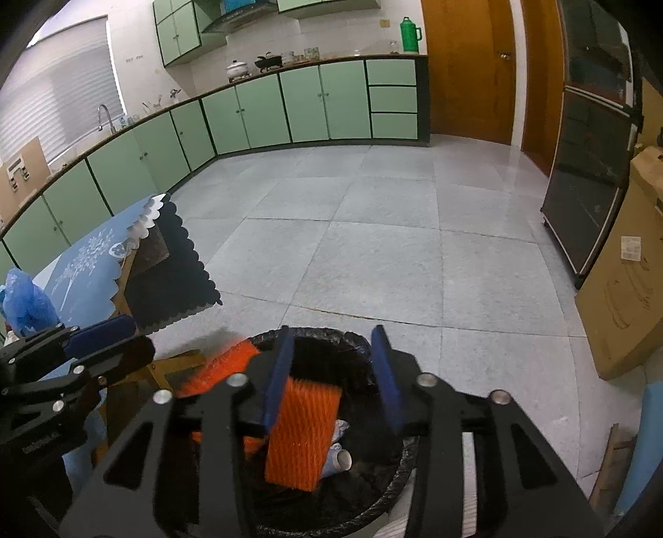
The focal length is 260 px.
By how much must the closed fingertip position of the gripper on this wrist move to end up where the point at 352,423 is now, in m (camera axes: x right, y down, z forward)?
(0.037, 0.253, 0.286)

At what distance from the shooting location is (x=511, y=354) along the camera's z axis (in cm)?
57.0

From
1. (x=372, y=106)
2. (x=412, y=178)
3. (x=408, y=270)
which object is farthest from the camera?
(x=372, y=106)

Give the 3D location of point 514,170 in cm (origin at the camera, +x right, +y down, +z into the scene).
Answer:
(132.7, -73.7, 140.0)

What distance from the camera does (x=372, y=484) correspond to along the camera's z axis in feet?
0.931

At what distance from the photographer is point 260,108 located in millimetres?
1874

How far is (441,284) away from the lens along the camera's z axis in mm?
801

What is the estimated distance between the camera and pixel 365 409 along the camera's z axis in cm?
38.9

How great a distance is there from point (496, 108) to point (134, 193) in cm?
327.9

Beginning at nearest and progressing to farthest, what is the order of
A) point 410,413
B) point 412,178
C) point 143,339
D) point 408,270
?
point 410,413, point 143,339, point 408,270, point 412,178

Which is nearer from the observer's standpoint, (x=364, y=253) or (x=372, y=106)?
(x=364, y=253)

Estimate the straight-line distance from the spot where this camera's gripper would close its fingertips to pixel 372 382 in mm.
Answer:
244

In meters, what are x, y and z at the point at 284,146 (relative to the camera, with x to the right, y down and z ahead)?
(-0.446, -1.151, 2.118)

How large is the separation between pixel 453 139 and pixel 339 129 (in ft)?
3.426

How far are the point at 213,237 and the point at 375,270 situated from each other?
85.4 cm

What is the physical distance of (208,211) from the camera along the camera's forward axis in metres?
1.454

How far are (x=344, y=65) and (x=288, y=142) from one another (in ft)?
2.915

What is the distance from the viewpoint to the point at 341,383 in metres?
0.425

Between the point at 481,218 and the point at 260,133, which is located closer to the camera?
the point at 481,218

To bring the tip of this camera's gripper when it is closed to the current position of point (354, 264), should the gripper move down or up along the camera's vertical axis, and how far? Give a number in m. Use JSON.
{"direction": "up", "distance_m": 0.060}

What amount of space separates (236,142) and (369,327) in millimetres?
2326

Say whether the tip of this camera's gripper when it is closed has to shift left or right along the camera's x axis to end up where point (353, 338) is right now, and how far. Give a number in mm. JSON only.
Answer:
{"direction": "right", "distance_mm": 30}

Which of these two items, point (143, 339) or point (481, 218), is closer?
point (143, 339)

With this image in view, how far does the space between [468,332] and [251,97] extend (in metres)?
2.362

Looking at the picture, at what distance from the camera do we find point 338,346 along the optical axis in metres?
0.371

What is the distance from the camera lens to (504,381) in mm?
522

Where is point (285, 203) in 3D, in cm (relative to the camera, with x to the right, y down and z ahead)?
(-25.9, -36.8, 133.7)
